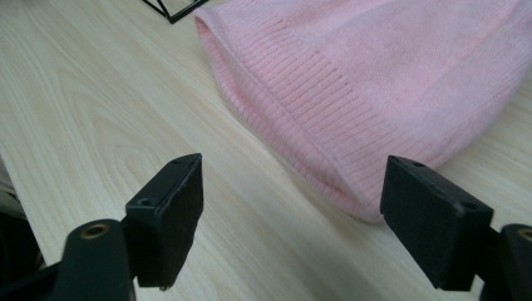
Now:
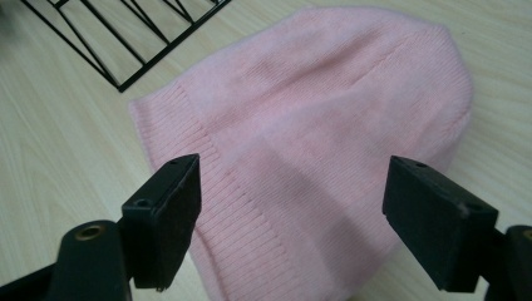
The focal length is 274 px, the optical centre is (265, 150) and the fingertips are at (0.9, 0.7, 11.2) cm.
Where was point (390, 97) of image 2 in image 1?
out of view
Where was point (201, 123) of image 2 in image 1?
[281, 16]
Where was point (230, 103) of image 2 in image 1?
[308, 2]
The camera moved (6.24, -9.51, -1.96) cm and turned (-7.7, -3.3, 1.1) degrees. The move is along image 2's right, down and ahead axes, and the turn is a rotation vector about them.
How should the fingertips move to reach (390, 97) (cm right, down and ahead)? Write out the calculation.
Same point in image 1: out of view, so can't triangulate
Depth by eye ≈ 16.4 cm
Right of the camera = (x - centre x) * depth / focal length = (390 - 265) * 16.4 / 274 = 7.5 cm
Down from the camera = (y - centre y) * depth / focal length = (97 - 150) * 16.4 / 274 = -3.2 cm
From the fingertips = (right, down, depth) - fingertips = (7.5, -3.2, 16.4) - (0.9, 0.7, 11.2) = (6.6, -3.9, 5.2) cm
Is that point where the fingertips would close? no
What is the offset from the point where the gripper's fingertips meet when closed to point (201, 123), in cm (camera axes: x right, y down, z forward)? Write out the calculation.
Same point in image 1: (281, 16)
Lens distortion: small
With the camera's turn undone = (281, 16) rotated by (7.7, 3.3, -1.1) degrees = (296, -34)
Shift in y = -34 - 123 = -157 px
Pixels from centre = -34 - 150 = -184 px
Depth = (focal length * move down - pixels from centre * move ahead) / shift = (274 * (-9.51) - (-184) * (-1.96)) / (-157) = (-2605.74 - 360.64) / (-157) = -2966.38 / (-157) = 18.9 cm
Right of the camera = (x - centre x) * depth / focal length = (201 - 265) * 18.9 / 274 = -4.4 cm
Down from the camera = (y - centre y) * depth / focal length = (123 - 150) * 18.9 / 274 = -1.9 cm
From the fingertips = (right, down, depth) - fingertips = (-4.4, -1.9, 18.9) - (0.9, 0.7, 11.2) = (-5.3, -2.6, 7.7) cm
Is that point where the fingertips would close? no
